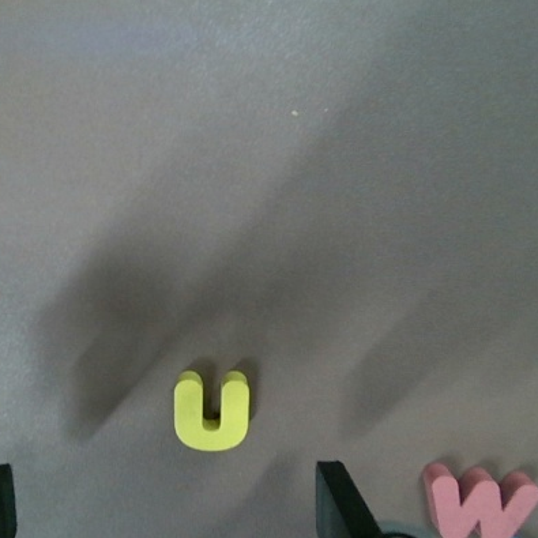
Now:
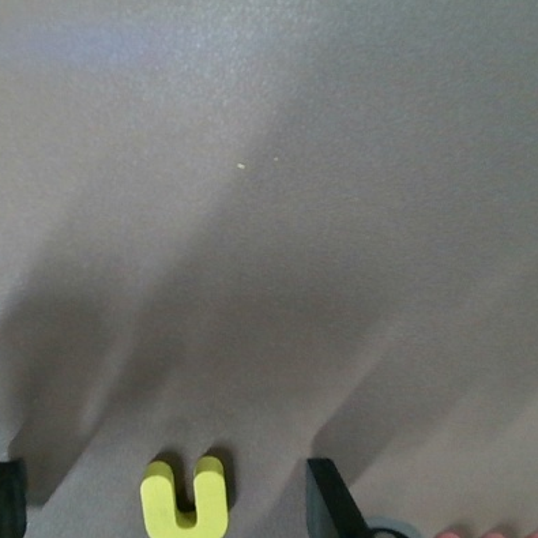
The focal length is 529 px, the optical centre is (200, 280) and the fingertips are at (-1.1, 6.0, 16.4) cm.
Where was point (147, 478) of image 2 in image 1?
[181, 381]
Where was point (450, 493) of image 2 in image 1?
[444, 428]
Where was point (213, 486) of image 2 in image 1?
[237, 393]
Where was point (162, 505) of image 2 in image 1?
[191, 407]
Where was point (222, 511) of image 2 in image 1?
[244, 417]
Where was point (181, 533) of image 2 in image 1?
[205, 434]
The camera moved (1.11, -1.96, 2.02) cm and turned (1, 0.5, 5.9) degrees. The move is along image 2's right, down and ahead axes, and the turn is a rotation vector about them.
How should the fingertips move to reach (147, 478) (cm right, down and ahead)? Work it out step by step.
In image 1: (181, 381)
Lens distortion: small
Corrected for the turn = (181, 381) rotated by (-1, -0.5, -5.9) degrees = (187, 392)
Shift in y = 392 − 478 = -86 px
Pixels from centre = 392 − 280 = 112 px
Depth = (focal length × move down − pixels from centre × move ahead) ÷ shift = (529 × (-1.96) − 112 × 2.02) ÷ (-86) = (-1036.84 − 226.24) ÷ (-86) = -1263.08 ÷ (-86) = 14.7 cm
Right of the camera = (x − centre x) × depth ÷ focal length = (147 − 200) × 14.7 ÷ 529 = -1.5 cm
Down from the camera = (y − centre y) × depth ÷ focal length = (478 − 280) × 14.7 ÷ 529 = 5.5 cm
From the fingertips = (right, down, depth) − fingertips = (-1.5, 5.5, 14.7) − (-1.1, 6.0, 16.4) = (-0.4, -0.5, -1.7) cm
Between the fingers? yes
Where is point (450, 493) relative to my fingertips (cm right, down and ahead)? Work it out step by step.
In image 1: (444, 428)
Lens distortion: small
Corrected for the turn = (444, 428) rotated by (-1, -0.5, -5.9) degrees = (454, 412)
Shift in y = 412 − 493 = -81 px
Pixels from centre = 412 − 280 = 132 px
Depth = (focal length × move down − pixels from centre × move ahead) ÷ shift = (529 × (-1.96) − 132 × 2.02) ÷ (-81) = (-1036.84 − 266.64) ÷ (-81) = -1303.48 ÷ (-81) = 16.1 cm
Right of the camera = (x − centre x) × depth ÷ focal length = (450 − 200) × 16.1 ÷ 529 = 7.6 cm
Down from the camera = (y − centre y) × depth ÷ focal length = (493 − 280) × 16.1 ÷ 529 = 6.5 cm
From the fingertips = (right, down, depth) − fingertips = (7.6, 6.5, 16.1) − (-1.1, 6.0, 16.4) = (8.7, 0.5, -0.3) cm
Between the fingers? no
